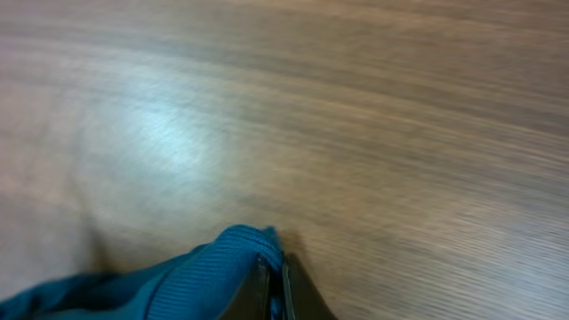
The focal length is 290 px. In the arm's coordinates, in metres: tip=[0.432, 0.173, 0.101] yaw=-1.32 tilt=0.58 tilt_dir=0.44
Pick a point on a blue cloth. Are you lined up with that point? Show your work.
Blue cloth: pixel (82, 292)
Going straight down, the gripper lands at: (302, 230)
Gap right in the picture ≈ -0.168 m
Gap up in the picture ≈ -0.050 m
Picture right, in the arm's axes = (cos(yaw), sin(yaw)) = (cos(-1.32), sin(-1.32)) = (0.248, -0.969)
Picture up, in the arm's axes = (-sin(yaw), cos(yaw)) = (0.969, 0.248)
Move = gap right × picture right + gap up × picture up = -0.168 × (0.248, -0.969) + (-0.050) × (0.969, 0.248) = (-0.090, 0.150) m
New position = tip + move = (0.432, 0.173) + (-0.090, 0.150) = (0.342, 0.323) m
Length of the move = √((-0.090)² + 0.150²) = 0.175 m
Lined up (within 0.02 m)? 0.175 ≥ 0.02, so no
